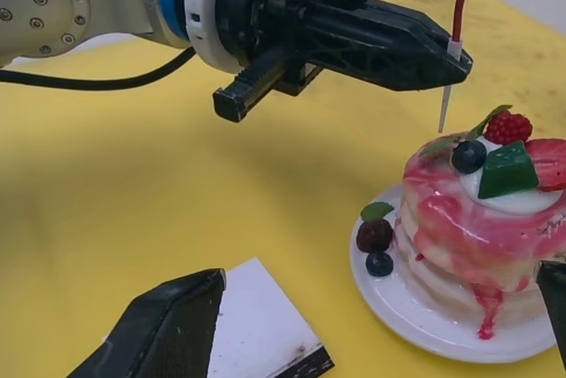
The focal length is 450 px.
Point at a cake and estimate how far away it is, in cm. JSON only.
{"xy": [497, 202], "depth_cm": 18.4}
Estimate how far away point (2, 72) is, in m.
0.222
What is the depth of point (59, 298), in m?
0.233
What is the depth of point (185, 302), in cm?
7.9
